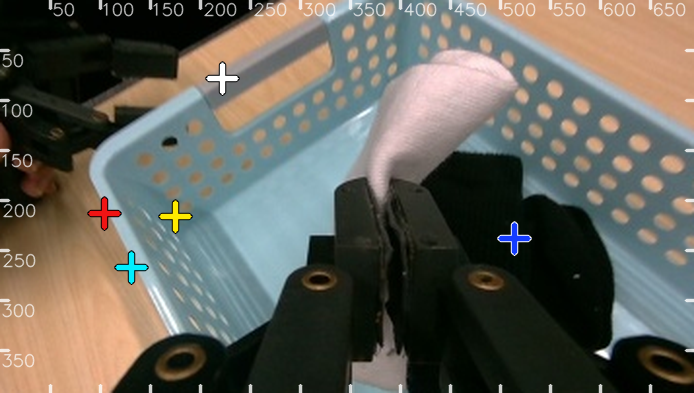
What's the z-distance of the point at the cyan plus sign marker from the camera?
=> ~0.261 m
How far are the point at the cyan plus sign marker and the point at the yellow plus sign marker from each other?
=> ~0.047 m
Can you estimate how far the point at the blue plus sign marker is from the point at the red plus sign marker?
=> ~0.261 m
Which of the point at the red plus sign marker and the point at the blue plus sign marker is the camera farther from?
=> the point at the red plus sign marker
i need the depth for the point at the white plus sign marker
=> ~0.219 m
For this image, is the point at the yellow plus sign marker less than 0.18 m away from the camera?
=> no
